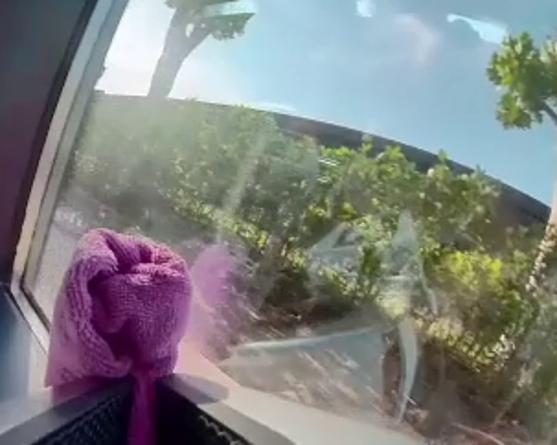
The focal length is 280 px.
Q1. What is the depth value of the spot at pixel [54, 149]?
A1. Looks like 17.4 centimeters.

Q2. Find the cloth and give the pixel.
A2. [116, 300]

